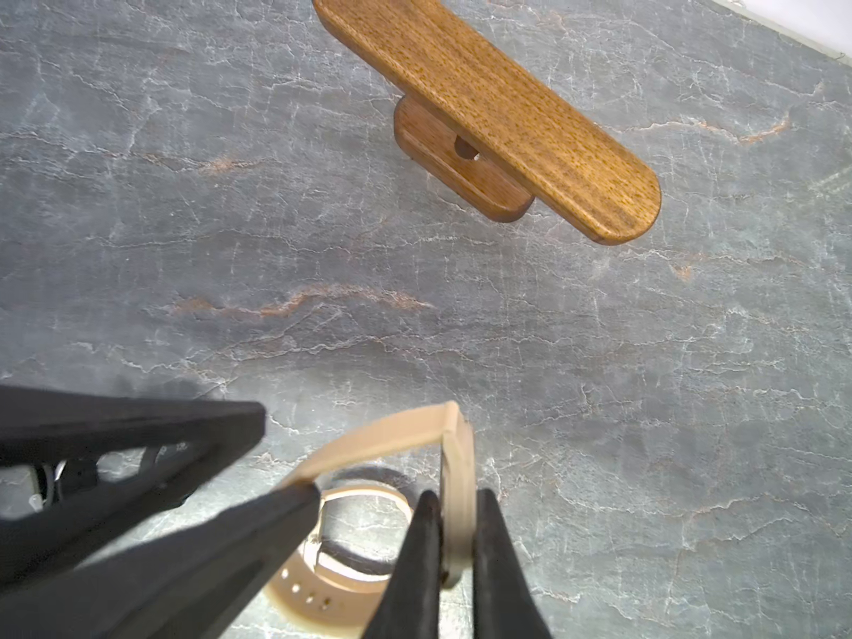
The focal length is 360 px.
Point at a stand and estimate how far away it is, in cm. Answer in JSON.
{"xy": [489, 105], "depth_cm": 21.6}
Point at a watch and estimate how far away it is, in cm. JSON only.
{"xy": [457, 469], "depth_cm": 8.6}
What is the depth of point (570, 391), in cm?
27.2
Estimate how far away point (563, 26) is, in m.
0.349
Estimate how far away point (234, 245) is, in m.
0.256
